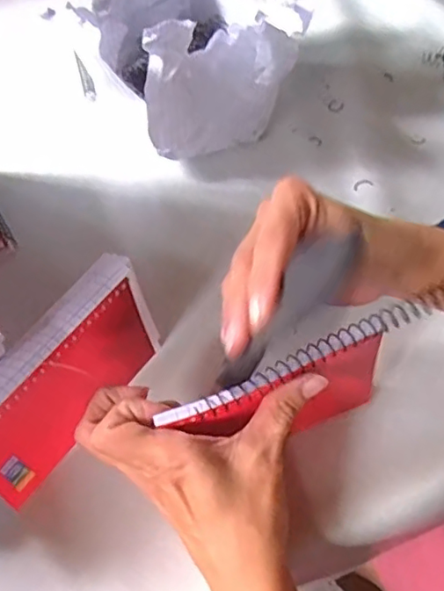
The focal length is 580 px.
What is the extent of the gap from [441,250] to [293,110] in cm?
28.0

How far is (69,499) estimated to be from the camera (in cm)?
34.9

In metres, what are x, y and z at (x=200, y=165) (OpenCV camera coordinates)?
(-0.020, -0.117, 0.517)

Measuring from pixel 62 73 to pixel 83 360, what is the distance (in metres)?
0.402

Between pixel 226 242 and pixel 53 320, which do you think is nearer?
pixel 53 320

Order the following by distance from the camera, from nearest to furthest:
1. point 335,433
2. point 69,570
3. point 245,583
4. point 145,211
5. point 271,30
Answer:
point 245,583
point 69,570
point 335,433
point 271,30
point 145,211

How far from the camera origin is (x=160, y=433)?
28.9 centimetres

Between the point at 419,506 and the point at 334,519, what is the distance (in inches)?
2.02

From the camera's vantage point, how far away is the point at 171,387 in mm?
400

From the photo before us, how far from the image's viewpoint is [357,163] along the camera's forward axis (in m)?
0.507

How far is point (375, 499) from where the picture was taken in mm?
337

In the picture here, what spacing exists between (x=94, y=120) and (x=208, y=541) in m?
0.434

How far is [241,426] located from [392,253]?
0.119 m

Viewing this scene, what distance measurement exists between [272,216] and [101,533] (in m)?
0.209

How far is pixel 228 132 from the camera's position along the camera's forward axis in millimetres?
511

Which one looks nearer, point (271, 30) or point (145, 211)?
point (271, 30)

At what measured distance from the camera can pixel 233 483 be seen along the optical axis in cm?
28.6

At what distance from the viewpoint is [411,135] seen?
1.740 ft

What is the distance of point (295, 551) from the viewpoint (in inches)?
13.34

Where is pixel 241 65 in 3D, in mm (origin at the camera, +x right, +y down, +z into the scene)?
(16, -187, 464)

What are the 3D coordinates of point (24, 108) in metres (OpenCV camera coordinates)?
(-0.223, -0.211, 0.638)

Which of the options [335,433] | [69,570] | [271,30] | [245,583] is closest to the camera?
[245,583]

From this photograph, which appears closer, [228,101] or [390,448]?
[390,448]
